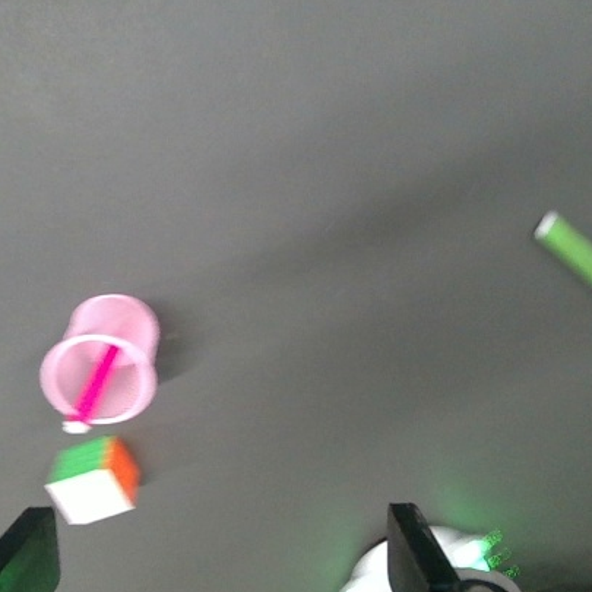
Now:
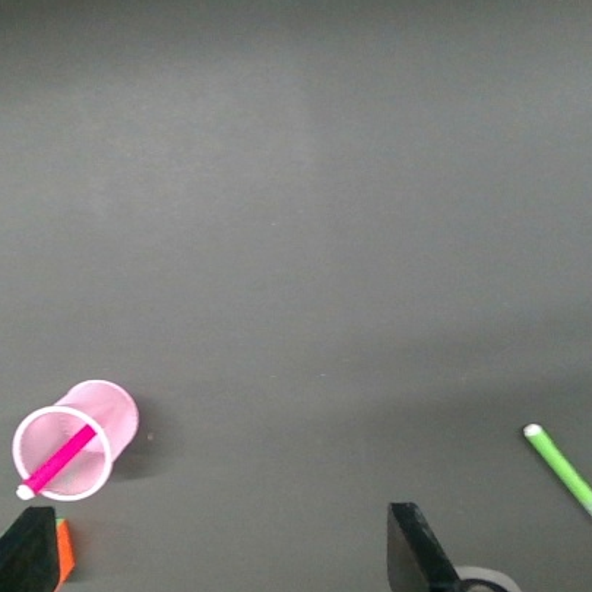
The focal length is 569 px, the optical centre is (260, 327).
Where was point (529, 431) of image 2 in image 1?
[543, 230]
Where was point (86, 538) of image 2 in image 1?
[142, 445]
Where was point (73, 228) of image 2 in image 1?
[20, 140]
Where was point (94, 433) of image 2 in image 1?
[117, 350]
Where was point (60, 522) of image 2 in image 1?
[113, 442]
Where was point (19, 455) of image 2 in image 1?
[52, 393]
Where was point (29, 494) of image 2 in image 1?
[77, 426]
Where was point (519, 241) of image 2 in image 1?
[510, 25]
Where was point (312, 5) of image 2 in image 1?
out of view
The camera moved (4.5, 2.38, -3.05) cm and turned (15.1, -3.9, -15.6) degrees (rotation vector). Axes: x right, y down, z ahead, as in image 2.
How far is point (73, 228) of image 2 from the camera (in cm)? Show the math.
Match in image 1: (20, 140)
Lens distortion: small
Without the rotation = (20, 140) rotated by (-15.1, 3.9, 15.6) degrees = (111, 250)
Disparity in x = 111 − 73 = 38 px
Pixels from centre = 111 − 260 = -149 px
Depth = (focal length × move right − pixels from centre × move ahead) / disparity = (569 × 4.5 − (-149) × (-3.05)) / 38 = (2560.5 − 454.45) / 38 = 2106.05 / 38 = 55.4 cm
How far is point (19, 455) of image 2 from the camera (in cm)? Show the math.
Match in image 1: (52, 393)
Lens distortion: small
Without the rotation = (52, 393) rotated by (-15.1, 3.9, 15.6) degrees = (54, 491)
Disparity in y = 491 − 455 = 36 px
Pixels from centre = 491 − 327 = 164 px
Depth = (focal length × move down − pixels from centre × move ahead) / disparity = (569 × 2.38 − 164 × (-3.05)) / 36 = (1354.22 − (-500.2)) / 36 = 1854.42 / 36 = 51.5 cm
